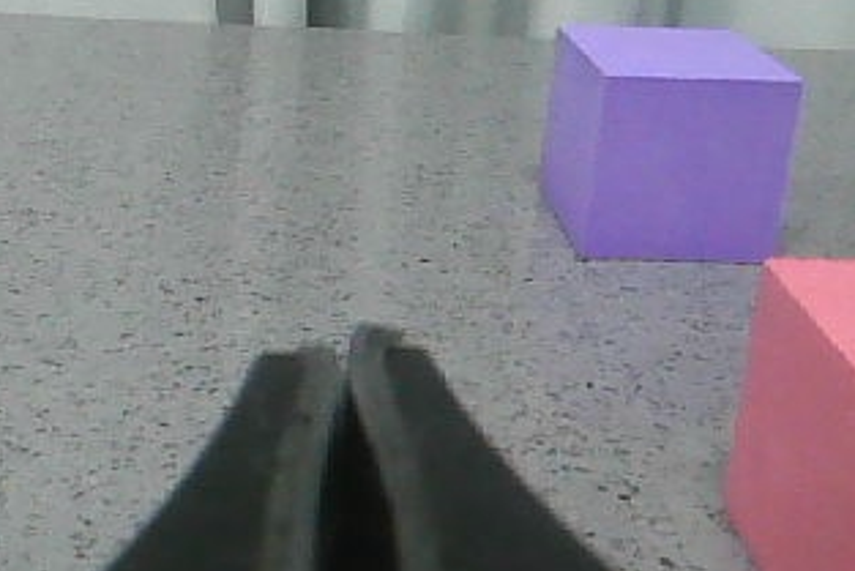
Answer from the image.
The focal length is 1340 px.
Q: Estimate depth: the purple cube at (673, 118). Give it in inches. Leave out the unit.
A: 15.8
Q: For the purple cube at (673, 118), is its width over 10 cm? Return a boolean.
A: false
